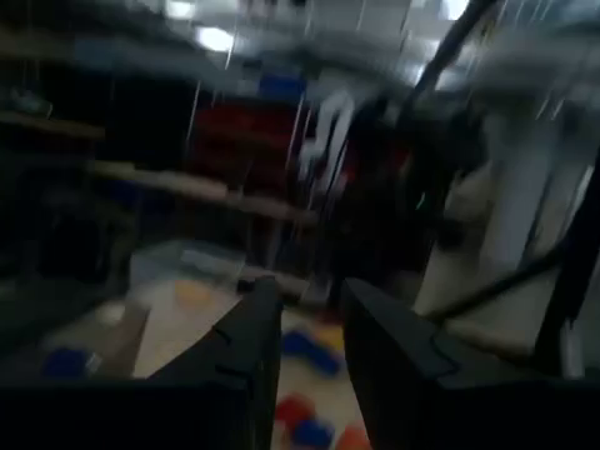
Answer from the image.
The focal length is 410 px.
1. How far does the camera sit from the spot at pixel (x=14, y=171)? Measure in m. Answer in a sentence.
The distance from the camera to the spot at pixel (x=14, y=171) is 2.93 m.
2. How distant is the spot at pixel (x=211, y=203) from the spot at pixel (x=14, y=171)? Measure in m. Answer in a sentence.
A string stretched from the spot at pixel (x=14, y=171) to the spot at pixel (x=211, y=203) would measure 1.51 m.
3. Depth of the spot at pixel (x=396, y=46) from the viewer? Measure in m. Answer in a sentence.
The z-distance from the camera to the spot at pixel (x=396, y=46) is 3.00 m.
